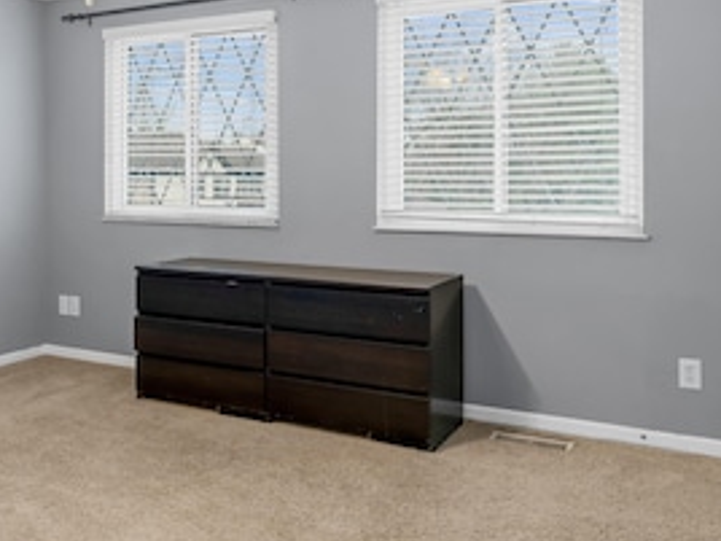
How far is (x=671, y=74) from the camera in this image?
154 inches

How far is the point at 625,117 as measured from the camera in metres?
4.04

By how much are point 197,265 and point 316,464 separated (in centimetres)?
144

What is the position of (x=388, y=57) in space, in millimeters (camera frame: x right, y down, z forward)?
(136, -1118, 4410)

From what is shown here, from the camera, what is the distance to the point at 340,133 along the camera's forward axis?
14.9ft

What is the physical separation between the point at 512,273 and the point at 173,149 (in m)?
2.18

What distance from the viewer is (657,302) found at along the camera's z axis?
4.06 meters

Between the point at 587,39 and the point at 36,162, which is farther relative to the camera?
the point at 36,162

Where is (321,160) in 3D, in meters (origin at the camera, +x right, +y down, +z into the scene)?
(-0.23, -0.61, 4.60)

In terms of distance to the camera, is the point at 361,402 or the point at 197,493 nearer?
the point at 197,493

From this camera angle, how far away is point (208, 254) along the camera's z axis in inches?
196

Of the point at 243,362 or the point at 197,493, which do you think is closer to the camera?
the point at 197,493

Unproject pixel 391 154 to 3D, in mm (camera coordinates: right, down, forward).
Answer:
(146, -615, 4477)

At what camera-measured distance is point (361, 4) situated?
14.5 ft

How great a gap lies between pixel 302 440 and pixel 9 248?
2456 mm

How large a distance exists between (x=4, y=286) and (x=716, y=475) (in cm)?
396

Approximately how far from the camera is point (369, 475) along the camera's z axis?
141 inches

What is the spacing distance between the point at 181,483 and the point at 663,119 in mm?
2598

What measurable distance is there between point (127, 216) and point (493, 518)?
2989 millimetres

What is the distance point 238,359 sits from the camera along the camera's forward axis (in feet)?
14.1

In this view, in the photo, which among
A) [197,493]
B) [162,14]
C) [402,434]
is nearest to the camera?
[197,493]

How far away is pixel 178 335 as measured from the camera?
4.44 metres

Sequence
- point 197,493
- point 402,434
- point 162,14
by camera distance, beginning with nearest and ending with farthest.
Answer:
point 197,493 < point 402,434 < point 162,14
